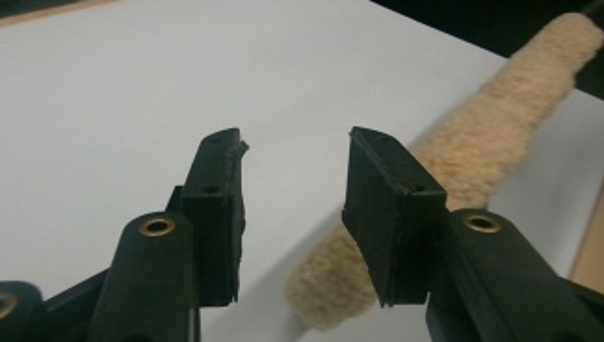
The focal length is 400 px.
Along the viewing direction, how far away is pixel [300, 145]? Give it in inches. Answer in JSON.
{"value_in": 12.9}
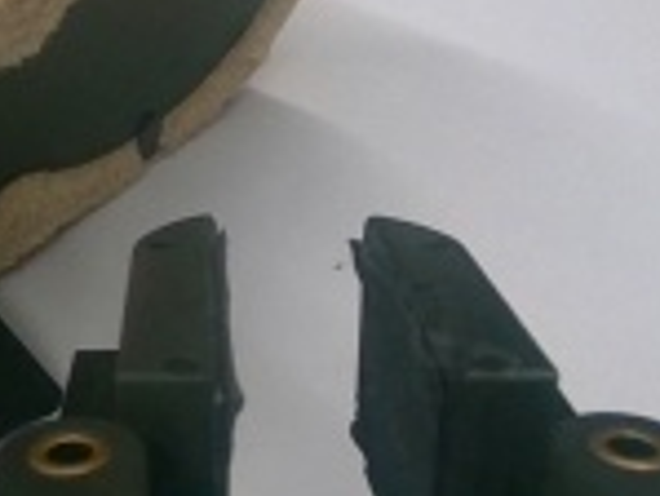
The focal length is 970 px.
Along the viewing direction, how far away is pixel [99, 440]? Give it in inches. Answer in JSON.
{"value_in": 2.8}
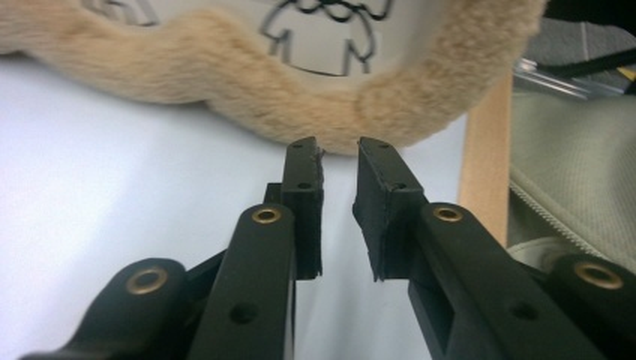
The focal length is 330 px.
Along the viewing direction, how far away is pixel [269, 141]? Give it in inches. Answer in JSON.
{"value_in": 6.1}
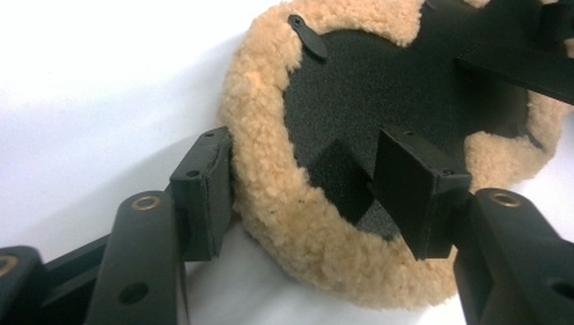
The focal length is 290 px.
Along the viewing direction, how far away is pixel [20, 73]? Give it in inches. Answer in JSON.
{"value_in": 3.7}
